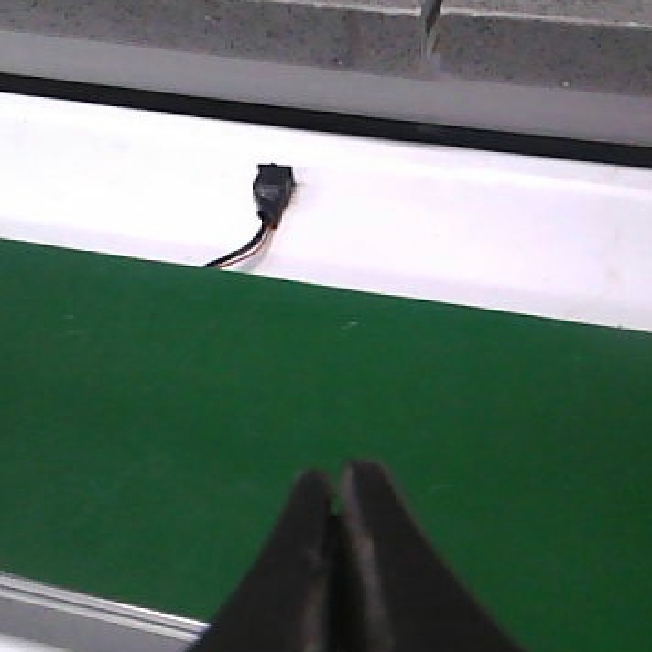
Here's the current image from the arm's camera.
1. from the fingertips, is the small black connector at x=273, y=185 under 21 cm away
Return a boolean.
false
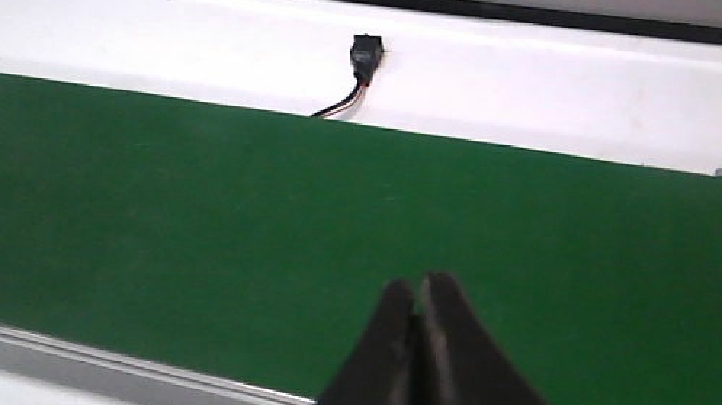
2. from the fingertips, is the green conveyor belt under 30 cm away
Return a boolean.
true
